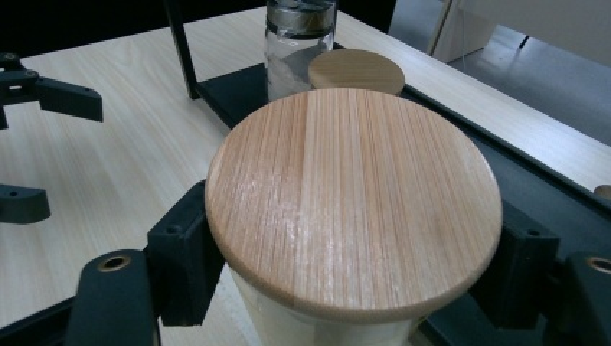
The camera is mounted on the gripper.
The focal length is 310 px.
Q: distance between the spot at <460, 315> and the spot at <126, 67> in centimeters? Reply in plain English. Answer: Somewhere around 44.2 centimeters.
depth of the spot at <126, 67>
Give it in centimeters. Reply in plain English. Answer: Roughly 39.5 centimeters.
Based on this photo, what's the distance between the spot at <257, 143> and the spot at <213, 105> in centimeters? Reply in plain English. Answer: ~26.4 centimeters
